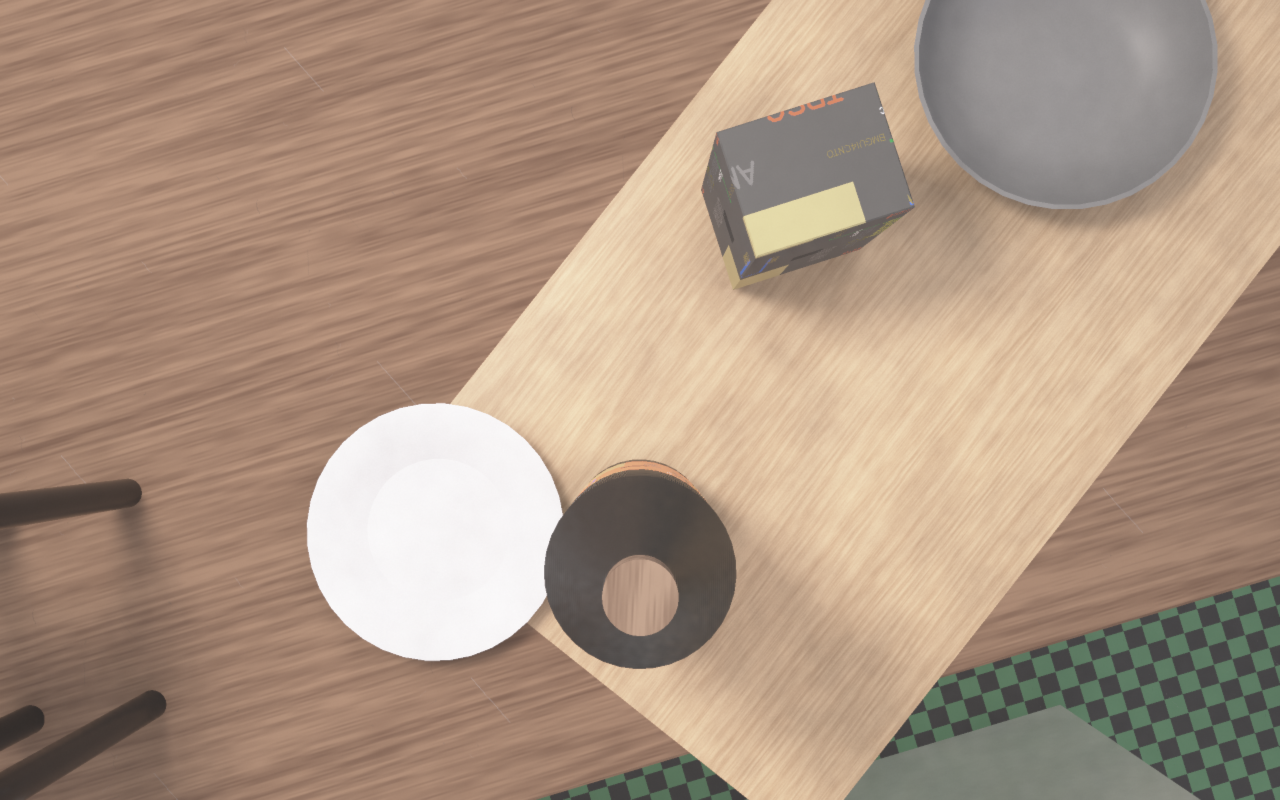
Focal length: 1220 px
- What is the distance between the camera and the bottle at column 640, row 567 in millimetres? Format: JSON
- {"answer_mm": 478}
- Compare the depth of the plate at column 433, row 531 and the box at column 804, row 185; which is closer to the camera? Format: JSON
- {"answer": "box"}
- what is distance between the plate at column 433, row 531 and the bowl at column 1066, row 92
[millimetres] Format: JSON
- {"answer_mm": 498}
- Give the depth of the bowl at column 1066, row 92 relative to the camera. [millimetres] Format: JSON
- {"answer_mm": 789}
